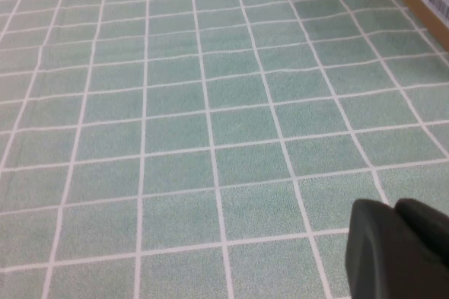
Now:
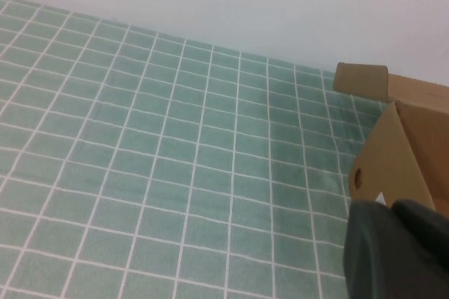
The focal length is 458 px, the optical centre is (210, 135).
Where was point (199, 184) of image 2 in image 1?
[205, 26]
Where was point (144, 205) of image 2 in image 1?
[147, 59]
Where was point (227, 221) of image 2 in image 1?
[251, 48]
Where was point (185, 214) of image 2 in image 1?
[198, 55]
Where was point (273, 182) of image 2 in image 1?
[294, 2]
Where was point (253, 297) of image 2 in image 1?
[309, 102]
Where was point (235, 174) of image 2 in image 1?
[246, 7]
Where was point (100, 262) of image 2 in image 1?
[109, 120]
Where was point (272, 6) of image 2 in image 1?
out of view
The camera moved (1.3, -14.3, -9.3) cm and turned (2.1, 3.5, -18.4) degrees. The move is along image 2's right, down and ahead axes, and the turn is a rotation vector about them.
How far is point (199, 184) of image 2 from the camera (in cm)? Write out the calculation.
Same point in image 1: (205, 26)
Lens distortion: small
With the camera's turn undone = (205, 26) rotated by (-2.1, -3.5, 18.4) degrees = (209, 43)
Disparity in y = 43 − 184 = -141 px
Pixels from centre = 43 − 135 = -92 px
Depth = (focal length × move down − pixels from centre × move ahead) / disparity = (458 × (-14.3) − (-92) × (-9.3)) / (-141) = (-6549.4 − 855.6) / (-141) = -7405 / (-141) = 52.5 cm
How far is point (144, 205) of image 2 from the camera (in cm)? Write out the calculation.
Same point in image 1: (147, 59)
Lens distortion: small
With the camera's turn undone = (147, 59) rotated by (-2.1, -3.5, 18.4) degrees = (144, 55)
Disparity in y = 55 − 205 = -150 px
Pixels from centre = 55 − 135 = -80 px
Depth = (focal length × move down − pixels from centre × move ahead) / disparity = (458 × (-14.3) − (-80) × (-9.3)) / (-150) = (-6549.4 − 744) / (-150) = -7293.4 / (-150) = 48.6 cm
